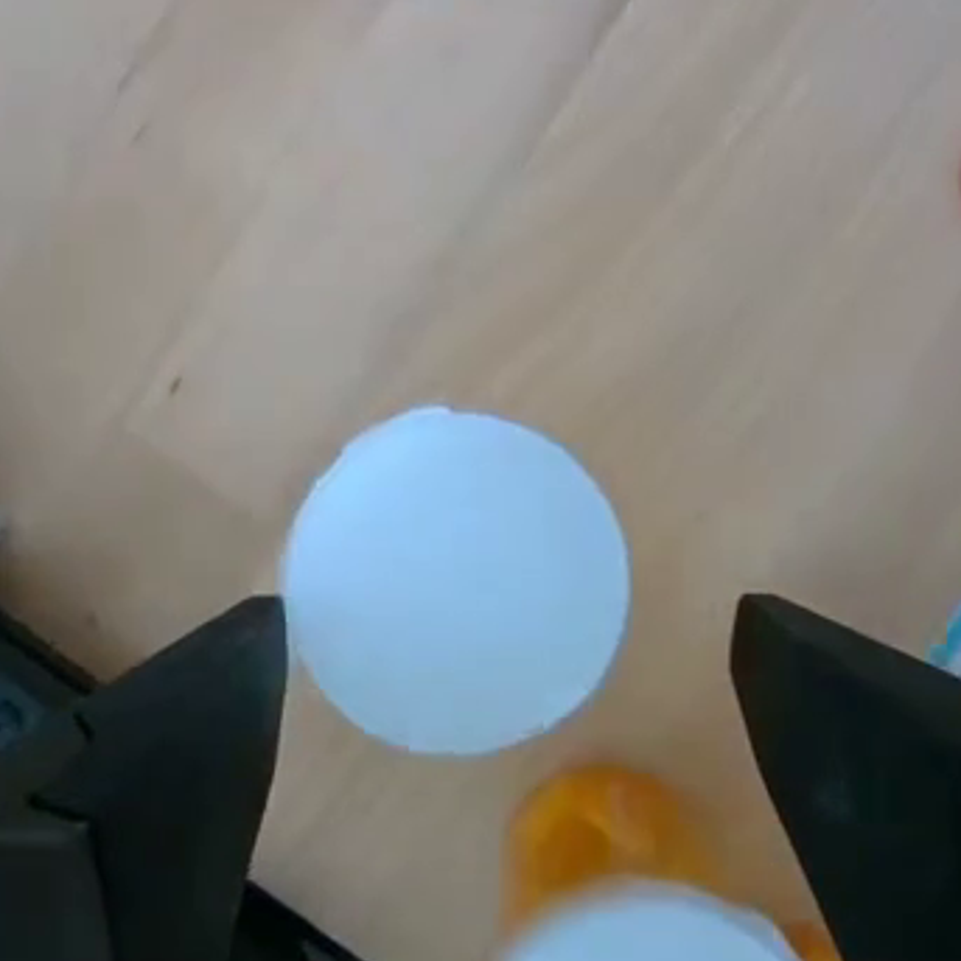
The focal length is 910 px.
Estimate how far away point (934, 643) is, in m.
0.173
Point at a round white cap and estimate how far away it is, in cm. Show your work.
Location: (455, 550)
Edge pixels: (295, 520), (615, 648)
Span in pixels = √((615 - 295)² + (648 - 520)²) = 345 px
True span ≈ 4.5 cm
Depth = focal length × true span / span in pixels = 910 × 4.5 / 345 = 11.9 cm
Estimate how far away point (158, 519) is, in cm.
23.5
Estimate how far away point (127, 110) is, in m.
0.234
